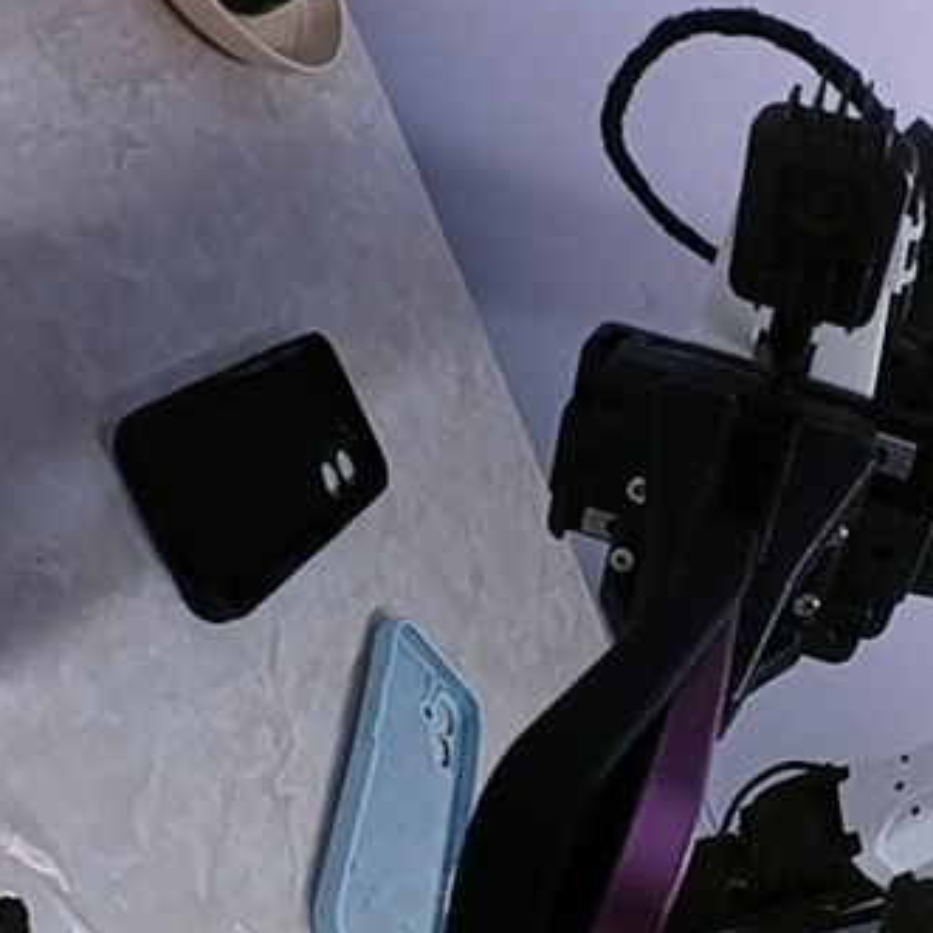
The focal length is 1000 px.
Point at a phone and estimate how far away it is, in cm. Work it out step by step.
Pixel: (252, 463)
Edge pixels: (212, 378), (298, 568)
Apparent size = √((298 − 212)² + (568 − 378)²) = 209 px
Real size ≈ 7.7 cm
Distance from the camera = focal length × real size / apparent size = 1000 × 7.7 / 209 = 36.8 cm
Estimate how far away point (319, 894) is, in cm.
31.6
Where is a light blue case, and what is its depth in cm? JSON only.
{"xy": [415, 756], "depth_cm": 39.7}
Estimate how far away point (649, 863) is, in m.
0.101
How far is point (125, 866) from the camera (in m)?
0.249
